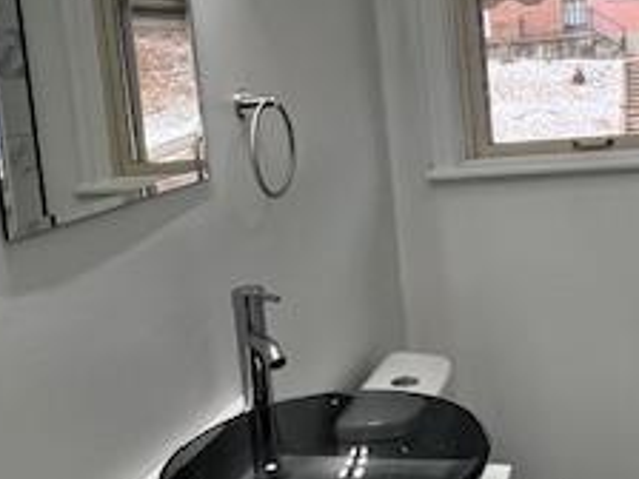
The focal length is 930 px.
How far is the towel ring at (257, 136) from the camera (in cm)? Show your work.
Opposite edges: (245, 93), (276, 200)
Actual size: about 20.4 cm
Size in pixels = sqrt((276 - 245)^2 + (200 - 93)^2) = 111 px
Distance = focal length * actual size / size in pixels = 930 * 20.4 / 111 = 170.9 cm
